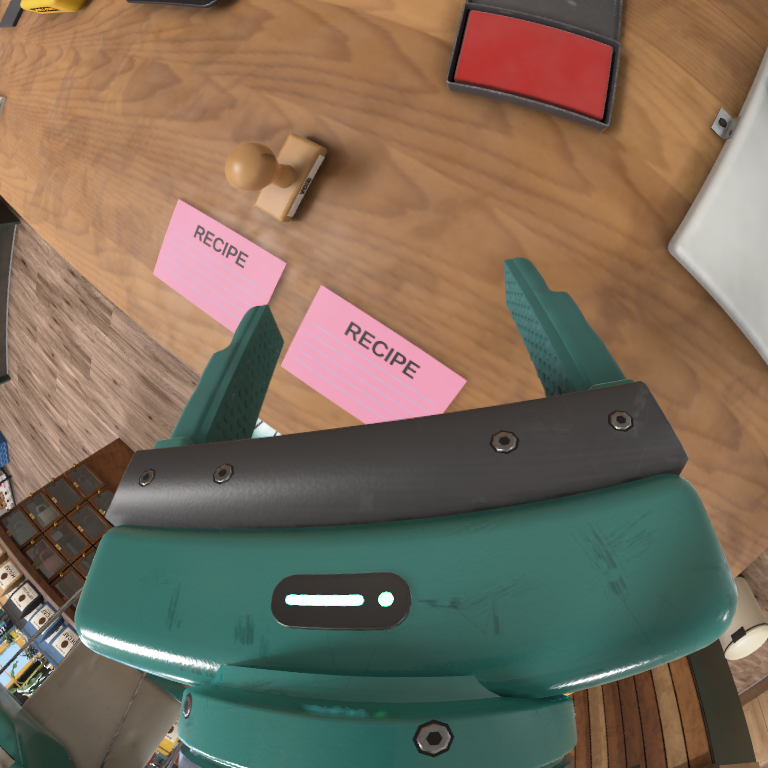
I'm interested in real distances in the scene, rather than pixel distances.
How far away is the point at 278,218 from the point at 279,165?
0.043 metres

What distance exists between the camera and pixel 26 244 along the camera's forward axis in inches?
61.63

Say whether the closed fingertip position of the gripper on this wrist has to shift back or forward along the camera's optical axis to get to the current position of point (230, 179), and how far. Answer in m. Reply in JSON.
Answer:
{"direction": "forward", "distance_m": 0.046}

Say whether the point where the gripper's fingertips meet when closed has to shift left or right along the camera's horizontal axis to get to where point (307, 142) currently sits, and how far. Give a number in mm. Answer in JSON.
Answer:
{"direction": "left", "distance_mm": 54}

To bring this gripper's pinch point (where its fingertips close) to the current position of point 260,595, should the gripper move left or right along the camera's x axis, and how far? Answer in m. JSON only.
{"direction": "left", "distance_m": 0.018}

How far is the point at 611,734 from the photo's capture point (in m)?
1.063

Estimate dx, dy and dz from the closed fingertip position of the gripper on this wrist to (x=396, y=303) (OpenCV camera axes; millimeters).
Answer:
(8, -25, 122)

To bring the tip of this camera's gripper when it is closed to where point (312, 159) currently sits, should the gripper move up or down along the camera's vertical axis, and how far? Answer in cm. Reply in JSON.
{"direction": "up", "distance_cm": 12.1}

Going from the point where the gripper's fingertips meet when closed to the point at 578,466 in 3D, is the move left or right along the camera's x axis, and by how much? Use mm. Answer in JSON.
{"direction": "right", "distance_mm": 28}

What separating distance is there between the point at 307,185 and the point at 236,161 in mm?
71

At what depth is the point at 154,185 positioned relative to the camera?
0.284 meters

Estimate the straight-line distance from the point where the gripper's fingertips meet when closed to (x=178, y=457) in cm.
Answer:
10.0

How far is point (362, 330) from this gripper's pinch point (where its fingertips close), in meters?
0.133

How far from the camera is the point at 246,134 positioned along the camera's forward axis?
0.251 m

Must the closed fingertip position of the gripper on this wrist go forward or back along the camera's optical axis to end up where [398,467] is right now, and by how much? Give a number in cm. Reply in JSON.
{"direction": "back", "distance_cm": 8.9}

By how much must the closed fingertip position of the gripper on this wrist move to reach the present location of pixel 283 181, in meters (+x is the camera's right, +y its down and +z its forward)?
(-0.069, -0.104, 0.082)

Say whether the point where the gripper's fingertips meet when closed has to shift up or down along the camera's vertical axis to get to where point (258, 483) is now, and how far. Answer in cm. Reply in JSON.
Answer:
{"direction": "down", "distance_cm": 5.0}

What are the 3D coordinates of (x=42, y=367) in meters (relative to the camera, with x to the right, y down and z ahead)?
(-2.224, -0.107, 1.845)

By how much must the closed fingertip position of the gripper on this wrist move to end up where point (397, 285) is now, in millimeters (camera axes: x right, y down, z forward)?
(8, -37, 117)

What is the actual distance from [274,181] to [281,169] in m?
0.011
